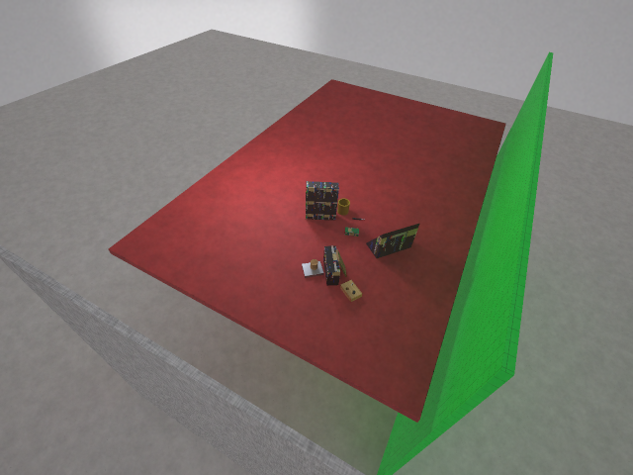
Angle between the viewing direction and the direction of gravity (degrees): 43°
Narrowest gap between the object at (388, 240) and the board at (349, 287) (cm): 15 centimeters
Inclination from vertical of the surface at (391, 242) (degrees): 0°
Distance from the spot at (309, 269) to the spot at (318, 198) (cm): 29 centimeters
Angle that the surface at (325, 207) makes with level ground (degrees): 90°
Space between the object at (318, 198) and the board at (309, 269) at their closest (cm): 23 centimeters
